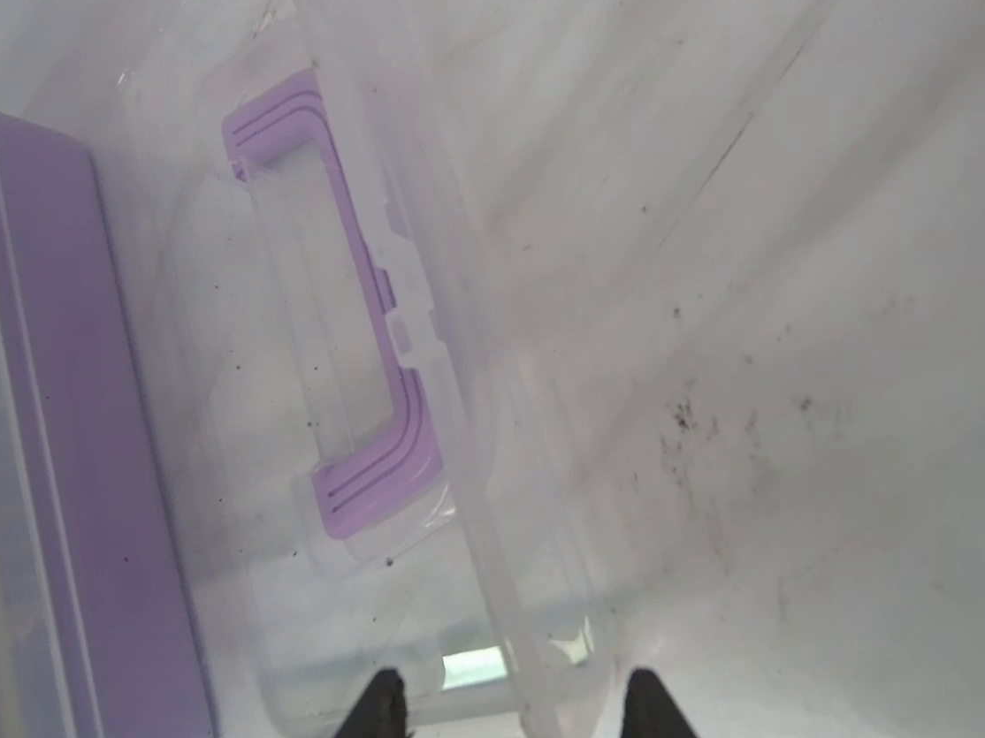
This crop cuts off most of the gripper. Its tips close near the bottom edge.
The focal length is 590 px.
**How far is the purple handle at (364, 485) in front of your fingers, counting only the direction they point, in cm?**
8.4 cm

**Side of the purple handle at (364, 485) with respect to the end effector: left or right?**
left

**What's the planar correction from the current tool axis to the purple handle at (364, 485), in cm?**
4.2 cm left / 2.2 cm down

